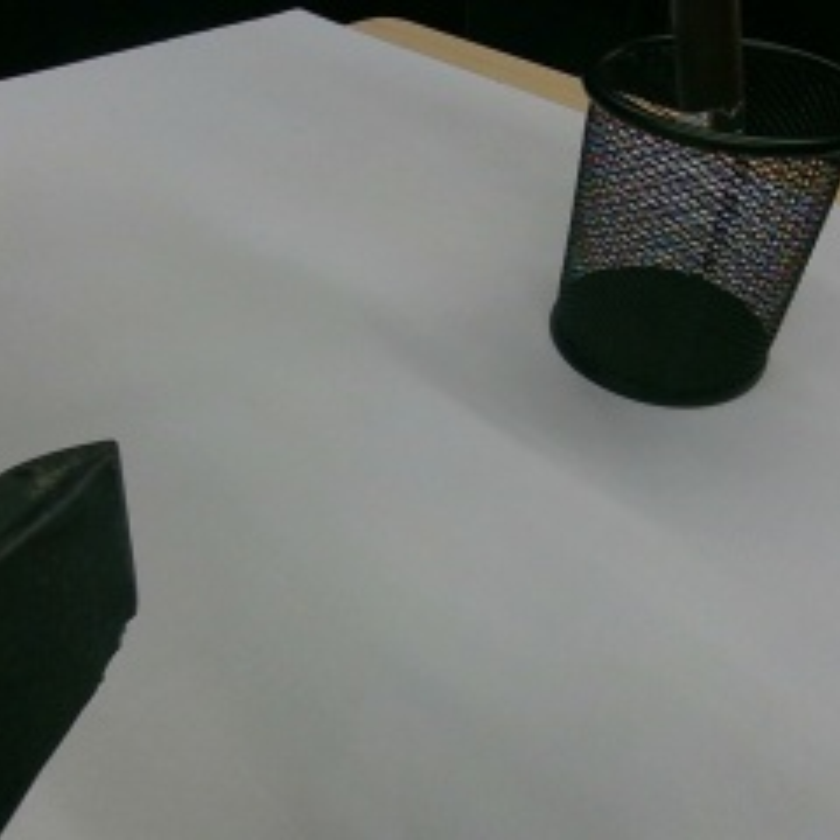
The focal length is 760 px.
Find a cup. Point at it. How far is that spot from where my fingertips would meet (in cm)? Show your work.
Where the fingertips would meet: pixel (492, 477), depth ~ 11.2 cm
Cup: pixel (705, 201), depth ~ 21.8 cm
Forward = object depth - fingertip depth = 21.8 - 11.2 = 10.6 cm
Right of the fingertips ~ 7.0 cm
Down from the fingertips ~ -7.2 cm
Total distance = sqrt(forward**2 + right**2 + down**2) = sqrt(10.6**2 + 7.0**2 + (-7.2)**2) = 14.6 cm
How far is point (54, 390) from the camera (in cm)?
26.2
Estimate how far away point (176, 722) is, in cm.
17.9
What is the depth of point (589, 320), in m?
0.267
